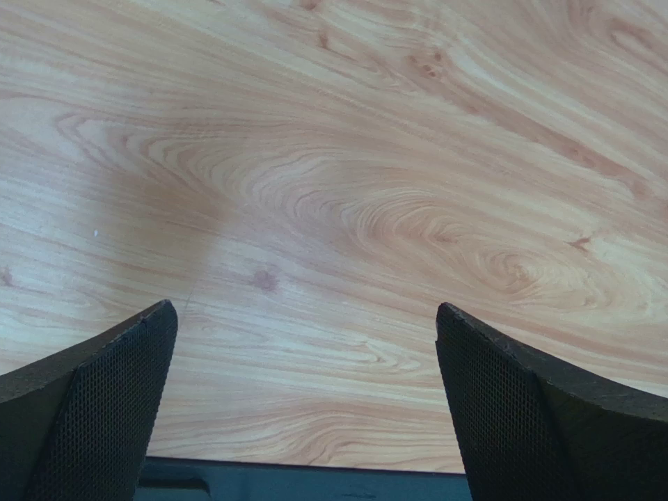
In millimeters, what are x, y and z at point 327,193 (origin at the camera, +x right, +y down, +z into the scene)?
(-4, -34, 273)

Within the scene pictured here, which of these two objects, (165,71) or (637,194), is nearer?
(165,71)

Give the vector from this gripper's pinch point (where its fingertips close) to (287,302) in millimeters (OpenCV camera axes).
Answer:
(-19, 11, 125)

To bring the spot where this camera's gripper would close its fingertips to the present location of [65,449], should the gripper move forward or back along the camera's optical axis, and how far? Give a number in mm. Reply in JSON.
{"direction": "back", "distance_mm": 70}

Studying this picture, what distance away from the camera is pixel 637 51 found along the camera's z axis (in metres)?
0.36

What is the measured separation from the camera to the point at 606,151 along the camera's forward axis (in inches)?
14.40

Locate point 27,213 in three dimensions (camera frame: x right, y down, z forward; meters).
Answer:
(-0.148, -0.018, 0.209)

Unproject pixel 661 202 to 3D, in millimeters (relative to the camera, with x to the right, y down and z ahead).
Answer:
(283, -42, 405)

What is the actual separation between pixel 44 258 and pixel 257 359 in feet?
0.42

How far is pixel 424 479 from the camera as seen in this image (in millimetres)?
345

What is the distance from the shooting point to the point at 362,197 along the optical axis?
283 millimetres

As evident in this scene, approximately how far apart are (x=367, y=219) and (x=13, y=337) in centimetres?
20.5

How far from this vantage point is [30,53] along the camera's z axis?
0.651 feet

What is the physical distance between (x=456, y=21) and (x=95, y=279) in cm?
26.4

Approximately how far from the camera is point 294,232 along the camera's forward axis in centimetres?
26.8

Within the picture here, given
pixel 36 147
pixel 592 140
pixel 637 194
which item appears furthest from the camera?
pixel 637 194

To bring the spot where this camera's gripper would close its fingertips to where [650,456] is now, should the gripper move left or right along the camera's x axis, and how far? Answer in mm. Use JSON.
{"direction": "right", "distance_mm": 49}

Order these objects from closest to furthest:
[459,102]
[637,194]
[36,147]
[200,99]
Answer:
[36,147]
[200,99]
[459,102]
[637,194]

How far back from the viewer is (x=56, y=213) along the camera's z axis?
0.701ft

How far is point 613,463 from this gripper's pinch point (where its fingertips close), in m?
0.10

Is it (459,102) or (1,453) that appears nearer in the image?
(1,453)

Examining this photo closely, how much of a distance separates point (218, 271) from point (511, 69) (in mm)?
238

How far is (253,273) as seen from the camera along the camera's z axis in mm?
262

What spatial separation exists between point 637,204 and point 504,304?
0.16 metres

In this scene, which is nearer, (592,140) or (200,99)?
(200,99)

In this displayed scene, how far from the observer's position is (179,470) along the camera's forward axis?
0.26 meters

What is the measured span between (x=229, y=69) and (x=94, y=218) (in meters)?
0.10
